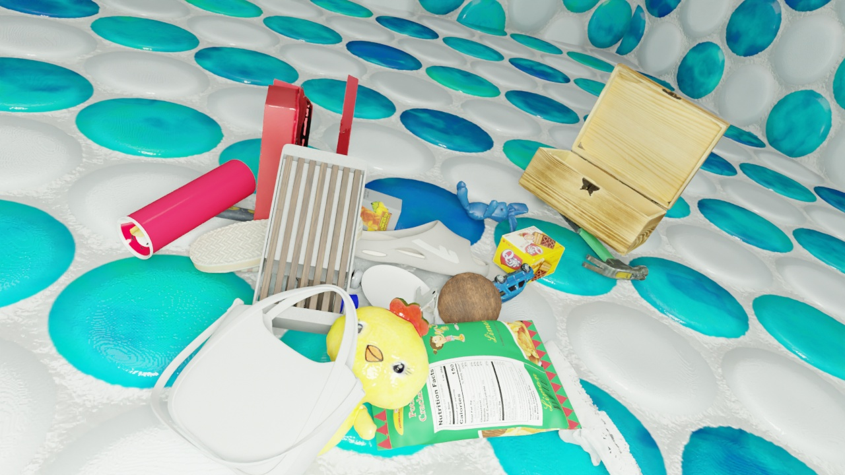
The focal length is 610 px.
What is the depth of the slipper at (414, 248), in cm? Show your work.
Opposite edges: (357, 240), (489, 265)
Physical size across the line of sight ≈ 23.4 cm
Size in the image = √((489 − 357)² + (265 − 240)²) = 134 px
Depth = focal length × physical size ÷ size in the image = 610 × 23.4 ÷ 134 = 106.5 cm
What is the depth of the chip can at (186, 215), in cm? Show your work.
Opposite edges: (123, 243), (250, 170)
Physical size across the line of sight ≈ 23.0 cm
Size in the image = √((250 − 123)² + (243 − 170)²) = 146 px
Depth = focal length × physical size ÷ size in the image = 610 × 23.0 ÷ 146 = 96.1 cm
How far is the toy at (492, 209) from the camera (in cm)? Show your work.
Opposite edges: (456, 186), (527, 211)
Physical size across the line of sight ≈ 15.8 cm
Size in the image = √((527 − 456)² + (211 − 186)²) = 75 px
Depth = focal length × physical size ÷ size in the image = 610 × 15.8 ÷ 75 = 128.5 cm
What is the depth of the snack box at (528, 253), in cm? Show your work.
Opposite edges: (500, 239), (557, 265)
Physical size across the line of sight ≈ 11.9 cm
Size in the image = √((557 − 500)² + (265 − 239)²) = 63 px
Depth = focal length × physical size ÷ size in the image = 610 × 11.9 ÷ 63 = 115.2 cm
